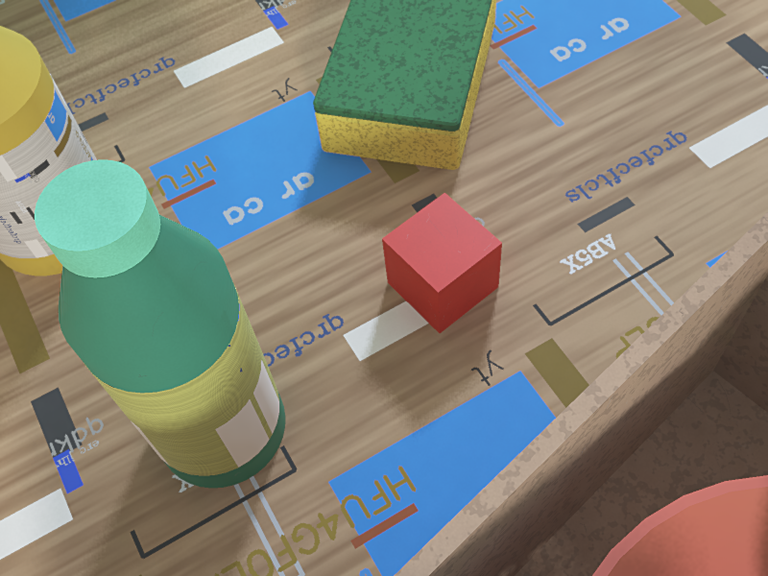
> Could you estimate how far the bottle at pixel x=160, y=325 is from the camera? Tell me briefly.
The depth is 25.4 centimeters.
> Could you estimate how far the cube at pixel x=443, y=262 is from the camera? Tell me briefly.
The depth is 35.7 centimeters.
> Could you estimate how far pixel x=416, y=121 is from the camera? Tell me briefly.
The depth is 39.9 centimeters.
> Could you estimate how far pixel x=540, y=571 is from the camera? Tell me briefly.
The depth is 32.3 centimeters.
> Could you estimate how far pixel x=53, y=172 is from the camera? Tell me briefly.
The depth is 36.6 centimeters.
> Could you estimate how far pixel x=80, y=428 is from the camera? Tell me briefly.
The depth is 36.8 centimeters.
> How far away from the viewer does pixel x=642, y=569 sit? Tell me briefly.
23.0 centimeters or so.
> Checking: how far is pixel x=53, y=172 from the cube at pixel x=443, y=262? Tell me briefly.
Estimated: 16.5 centimeters.
